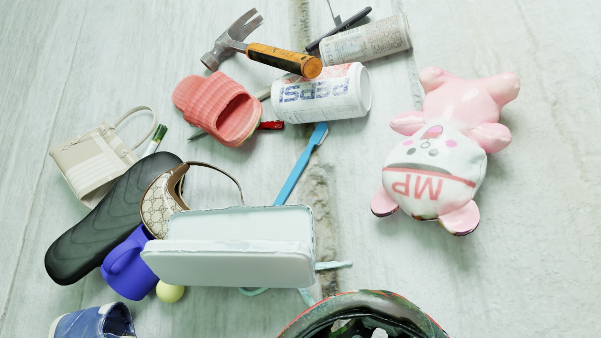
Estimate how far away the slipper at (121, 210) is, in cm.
70.8
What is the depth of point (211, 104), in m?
0.700
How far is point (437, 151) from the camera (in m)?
0.487
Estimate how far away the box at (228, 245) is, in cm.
56.4
